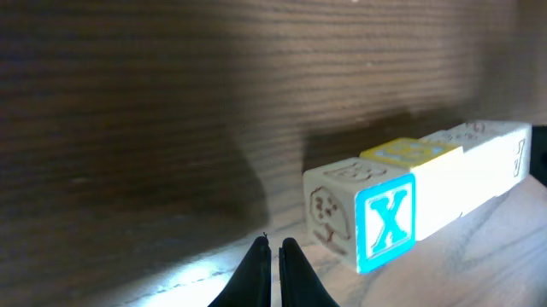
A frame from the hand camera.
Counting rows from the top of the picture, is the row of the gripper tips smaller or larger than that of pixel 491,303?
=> The row number is smaller for the gripper tips.
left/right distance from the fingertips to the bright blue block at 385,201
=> It's 3.7 centimeters to the right.
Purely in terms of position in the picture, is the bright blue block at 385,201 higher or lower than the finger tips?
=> In the picture, the bright blue block at 385,201 appears higher than the finger tips.
